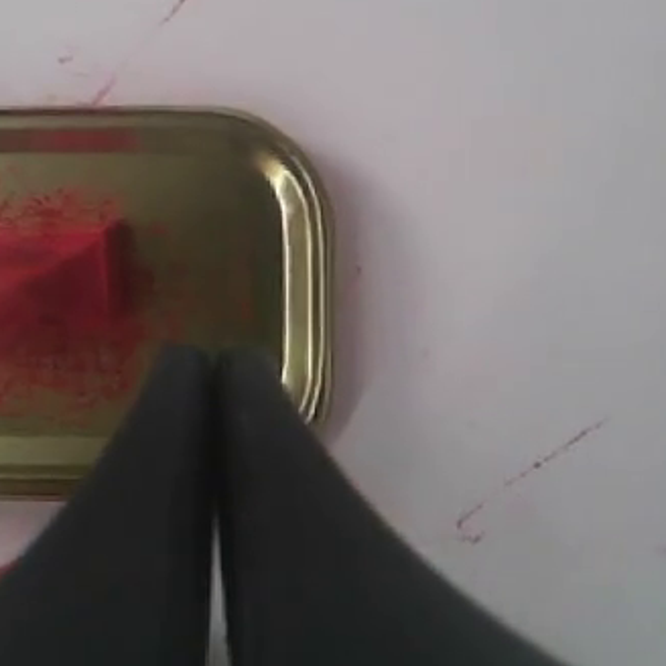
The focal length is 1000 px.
Q1. Is the target, the red stamp at (5, 283), left or right of where the fingers are?
A1. left

Q2. Hey, is the gold lid at (238, 195) within 47 mm of your fingertips right now?
A2. No

Q3. How far into the scene is the red stamp at (5, 283), counting from the camera? In mm, please.
A3. 221

